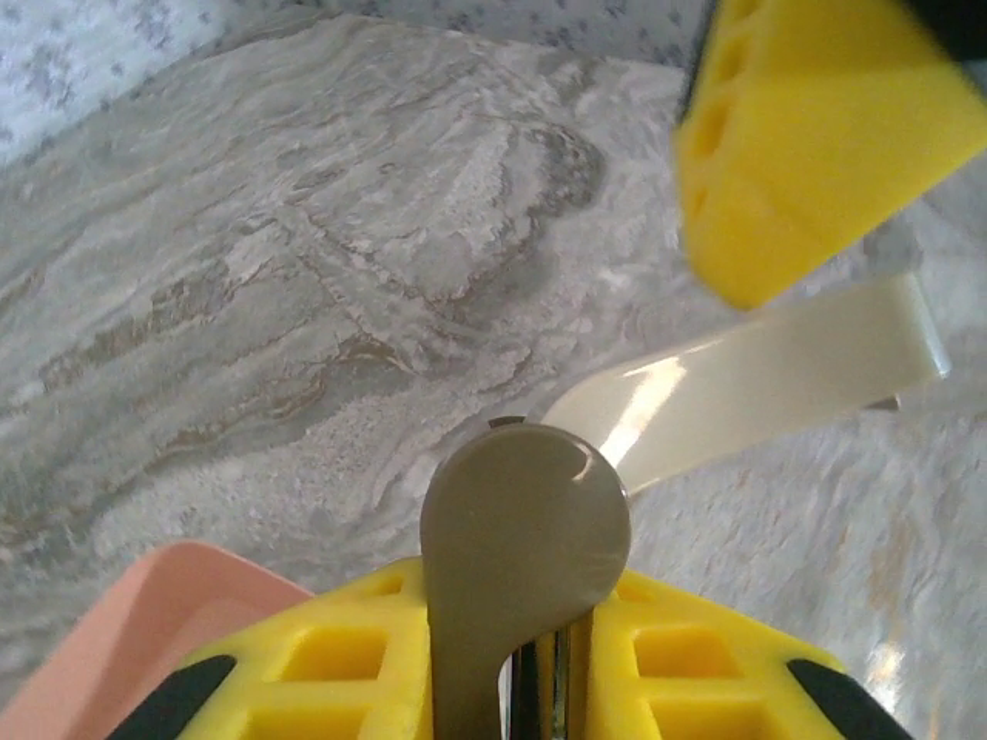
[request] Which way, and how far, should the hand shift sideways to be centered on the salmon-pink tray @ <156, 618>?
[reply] Left: 5.3 in.
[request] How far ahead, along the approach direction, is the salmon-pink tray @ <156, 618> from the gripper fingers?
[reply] Approximately 3.8 in.
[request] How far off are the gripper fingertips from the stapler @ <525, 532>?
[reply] Approximately 1.0 in.
